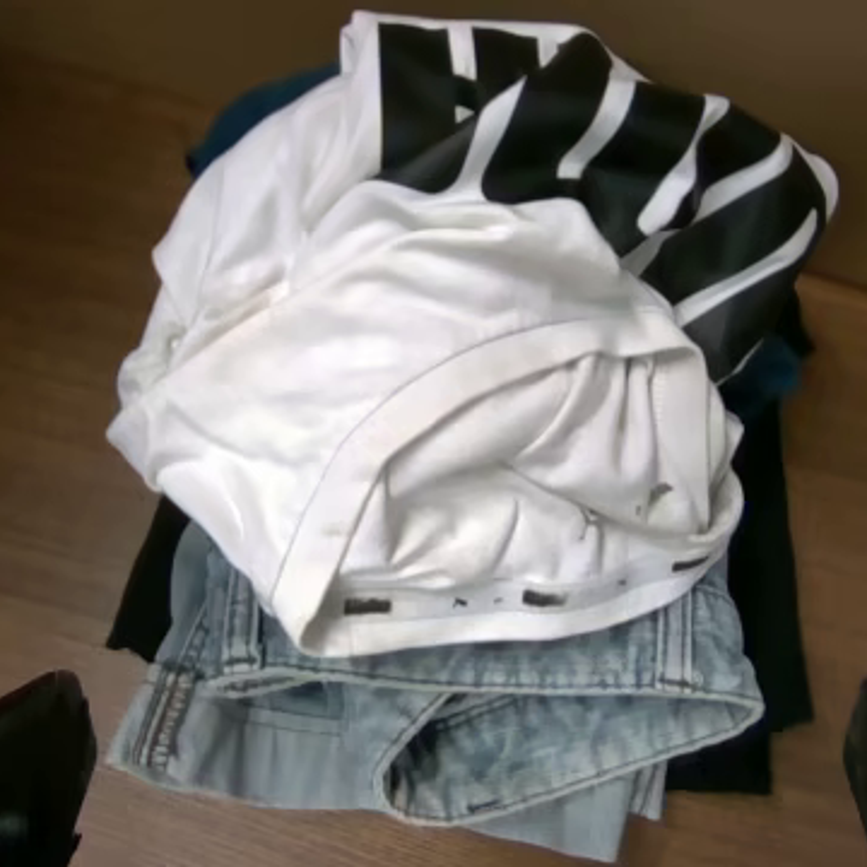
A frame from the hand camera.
gripper line to the dark cloth near x=728, y=767, vertical (wrist cam) = Down: 19 cm
fingertip plane to the dark cloth near x=728, y=767 = 15 cm
end-effector offset to the pale denim garment near x=509, y=738 = Right: 1 cm, down: 15 cm, forward: 14 cm
lateral correction for the dark cloth near x=728, y=767 = Right
